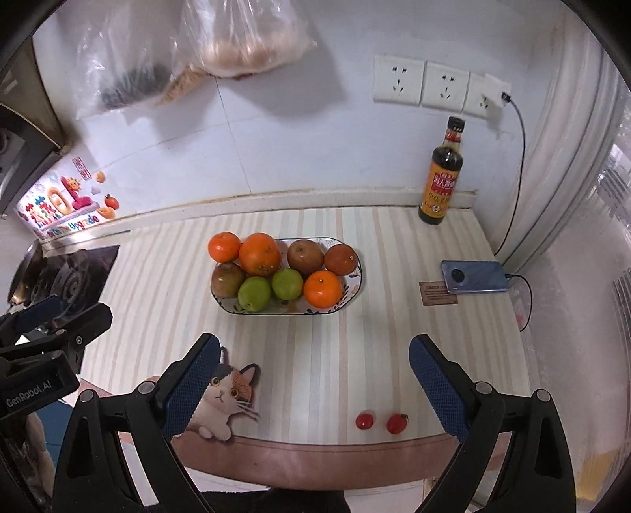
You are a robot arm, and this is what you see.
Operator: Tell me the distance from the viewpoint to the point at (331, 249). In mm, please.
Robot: Somewhere near 408mm.
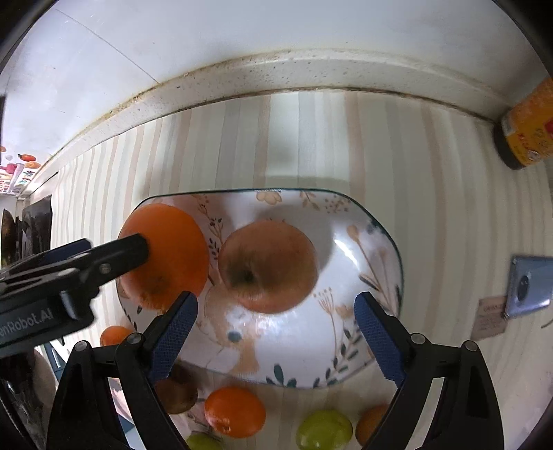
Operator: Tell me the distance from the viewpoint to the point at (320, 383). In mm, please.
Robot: Somewhere near 139mm.
